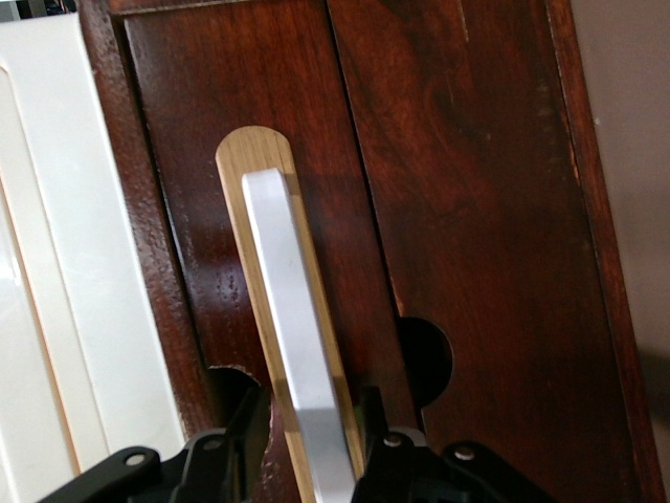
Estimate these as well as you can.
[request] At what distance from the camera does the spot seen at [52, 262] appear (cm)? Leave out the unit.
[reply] 15.1
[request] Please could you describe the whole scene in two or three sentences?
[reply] The view looks at a tilted, dark reddish-brown wooden cabinet with rounded cut-outs in its front. A white bar on a pale wooden strip with a rounded end sits between the two black fingers of a gripper at the bottom. There is a glossy white surface on the left and a plain, dull-coloured wall on the right.
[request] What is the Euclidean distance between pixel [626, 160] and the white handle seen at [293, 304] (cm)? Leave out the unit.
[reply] 15.5
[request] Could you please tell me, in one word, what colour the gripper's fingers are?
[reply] Black
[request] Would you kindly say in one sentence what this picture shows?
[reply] A robot gripper is in front of a dark brown wooden cabinet, with a long white bar on a light wooden backing between its fingers.
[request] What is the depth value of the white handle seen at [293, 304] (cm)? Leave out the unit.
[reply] 13.3
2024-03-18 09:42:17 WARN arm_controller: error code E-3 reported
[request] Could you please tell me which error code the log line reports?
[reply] Error code E-3
